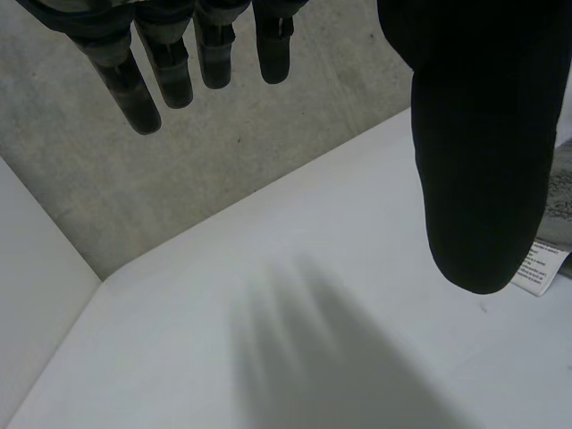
* **the spot at pixel (542, 316) range from camera:** 17 centimeters.
* **farther one between the spot at pixel (369, 389) and the spot at pixel (392, 206):** The spot at pixel (392, 206).
* **the white care tag at (541, 269) vs the spot at pixel (208, 192) farther:** The spot at pixel (208, 192).
* **the spot at pixel (255, 256) depth from viewpoint:** 40 centimeters.
* **3D distance between the white care tag at (541, 269) and the spot at pixel (255, 256):** 27 centimeters.
* **lens-to-spot at pixel (22, 385) distance:** 39 centimeters.
* **Euclidean the spot at pixel (542, 316)–the spot at pixel (392, 206):** 19 centimeters.
